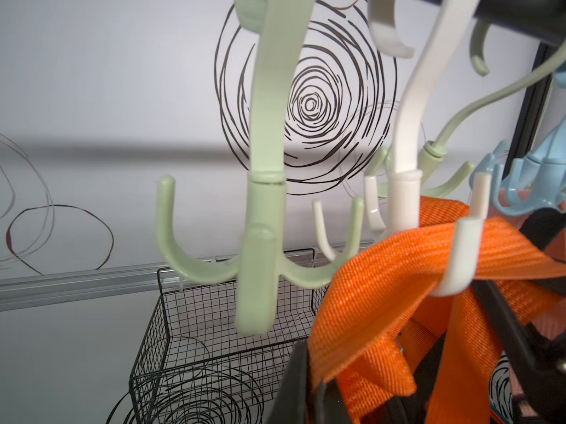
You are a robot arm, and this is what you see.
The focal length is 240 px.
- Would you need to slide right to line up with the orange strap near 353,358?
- Yes.
